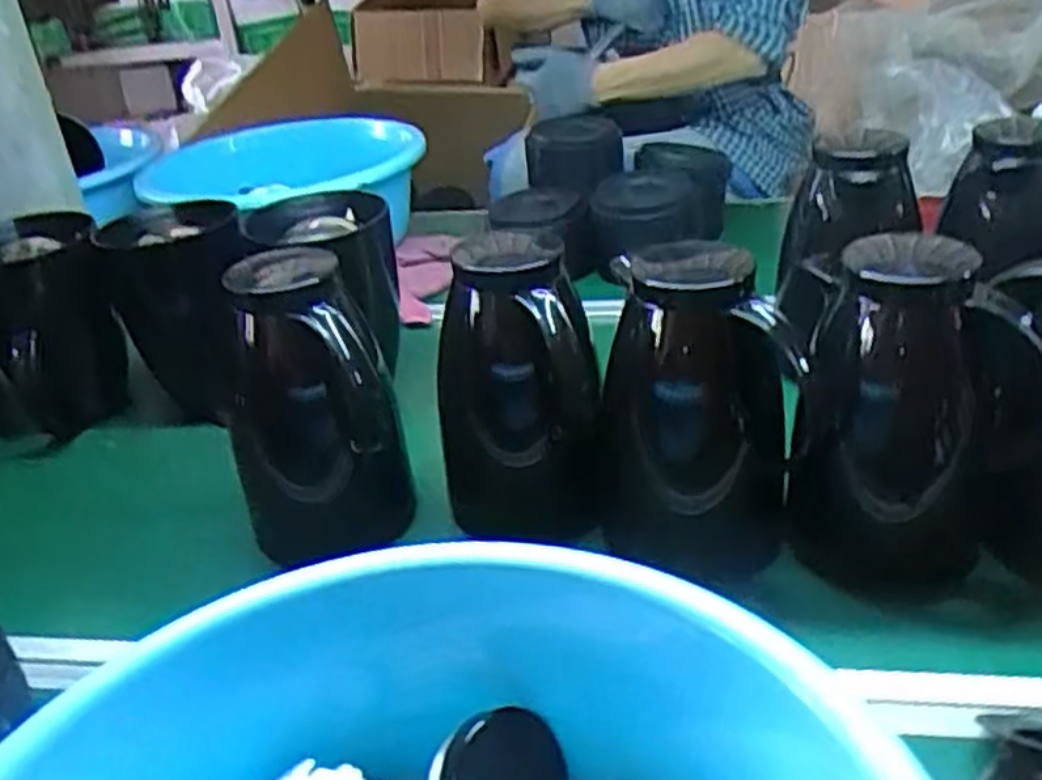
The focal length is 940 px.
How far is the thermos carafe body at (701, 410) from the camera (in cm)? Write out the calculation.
Endpoints: (714, 242), (690, 578)
Real size ~ 23.1 cm
Apparent size = sqrt((714 - 690)**2 + (578 - 242)**2) = 337 px
Depth = focal length * real size / apparent size = 940 * 23.1 / 337 = 64.4 cm
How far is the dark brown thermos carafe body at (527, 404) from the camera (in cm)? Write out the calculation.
Endpoints: (517, 230), (517, 540)
Real size ~ 21.4 cm
Apparent size = 540 - 230 = 310 px
Depth = focal length * real size / apparent size = 940 * 21.4 / 310 = 64.9 cm
